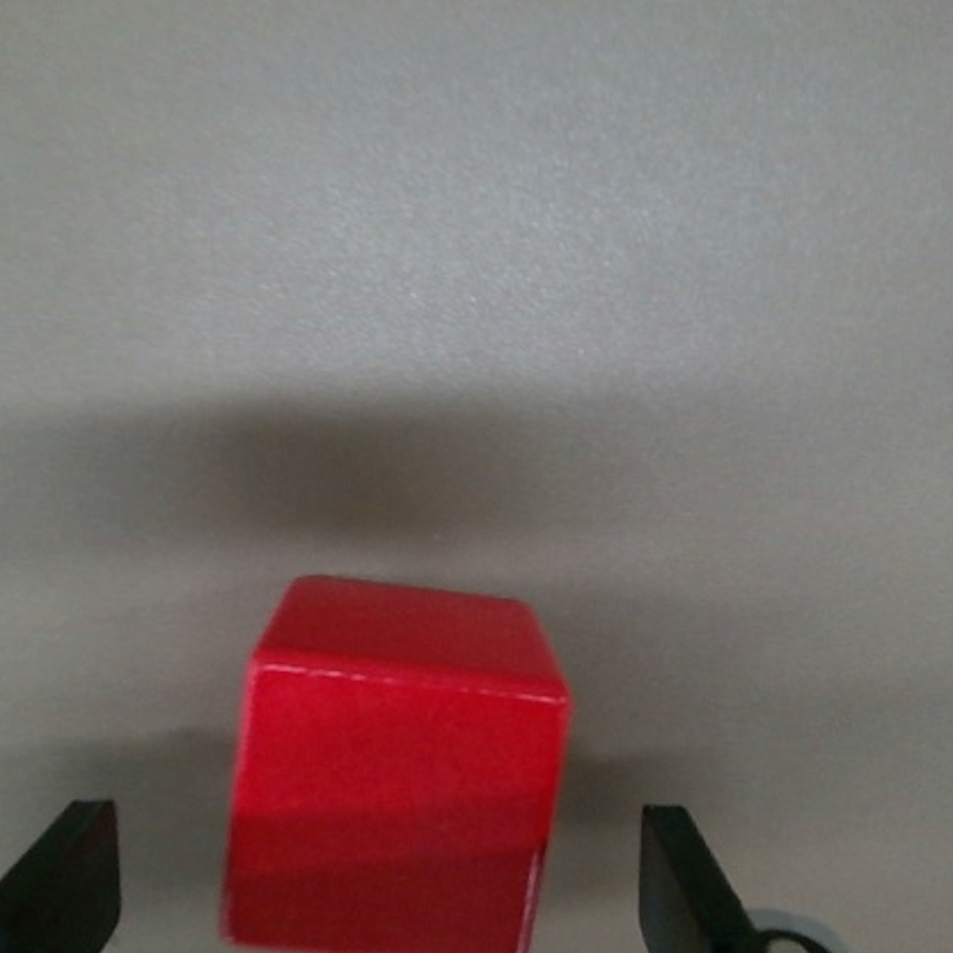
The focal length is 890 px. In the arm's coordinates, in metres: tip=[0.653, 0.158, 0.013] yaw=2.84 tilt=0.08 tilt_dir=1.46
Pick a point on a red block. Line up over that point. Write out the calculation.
Red block: at (397, 777)
Going straight down, the gripper lands at: (382, 824)
Error right in the picture ≈ 0.005 m
Error up in the picture ≈ 0.022 m
Picture right, in the arm's axes = (cos(yaw), sin(yaw)) = (cos(2.84), sin(2.84)) = (-0.955, 0.297)
Picture up, in the arm's axes = (-sin(yaw), cos(yaw)) = (-0.297, -0.955)
Move = error right × picture right + error up × picture up = 0.005 × (-0.955, 0.297) + 0.022 × (-0.297, -0.955) = (-0.011, -0.020) m
New position = tip + move = (0.653, 0.158) + (-0.011, -0.020) = (0.642, 0.138) m
Length of the move = √((-0.011)² + (-0.020)²) = 0.023 m
Already lined up (within 0.02 m)? 0.023 ≥ 0.02, so no
